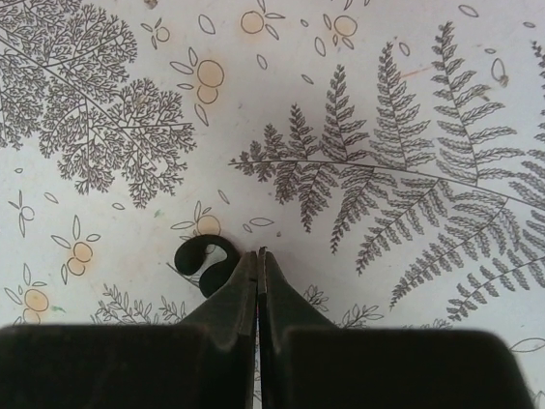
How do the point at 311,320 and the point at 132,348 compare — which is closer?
the point at 132,348

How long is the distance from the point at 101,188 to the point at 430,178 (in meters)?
0.132

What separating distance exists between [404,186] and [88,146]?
5.07 inches

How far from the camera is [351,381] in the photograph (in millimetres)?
31

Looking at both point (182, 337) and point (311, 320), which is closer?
point (182, 337)

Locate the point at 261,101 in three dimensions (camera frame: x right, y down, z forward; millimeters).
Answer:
(-4, -39, 144)

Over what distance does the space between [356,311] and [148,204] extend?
3.75 inches

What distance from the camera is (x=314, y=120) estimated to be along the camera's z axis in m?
0.142

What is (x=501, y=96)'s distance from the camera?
0.131 m

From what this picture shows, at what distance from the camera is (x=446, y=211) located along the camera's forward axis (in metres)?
0.139

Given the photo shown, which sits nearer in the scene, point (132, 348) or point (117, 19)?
point (132, 348)

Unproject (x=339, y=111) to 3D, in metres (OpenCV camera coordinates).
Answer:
(0.024, -0.034, 0.140)

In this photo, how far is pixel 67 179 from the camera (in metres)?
0.162

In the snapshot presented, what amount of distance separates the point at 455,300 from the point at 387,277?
26 millimetres

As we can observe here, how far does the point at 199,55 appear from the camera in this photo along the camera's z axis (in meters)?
0.146

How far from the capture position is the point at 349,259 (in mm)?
147

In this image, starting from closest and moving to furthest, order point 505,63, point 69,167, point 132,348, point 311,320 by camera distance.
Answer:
point 132,348
point 311,320
point 505,63
point 69,167

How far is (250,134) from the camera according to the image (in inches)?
5.77

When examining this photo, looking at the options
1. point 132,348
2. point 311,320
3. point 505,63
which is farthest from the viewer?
point 505,63

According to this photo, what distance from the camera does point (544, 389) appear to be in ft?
0.465

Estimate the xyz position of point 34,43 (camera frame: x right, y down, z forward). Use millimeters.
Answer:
(-100, -67, 156)

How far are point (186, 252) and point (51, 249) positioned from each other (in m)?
0.066
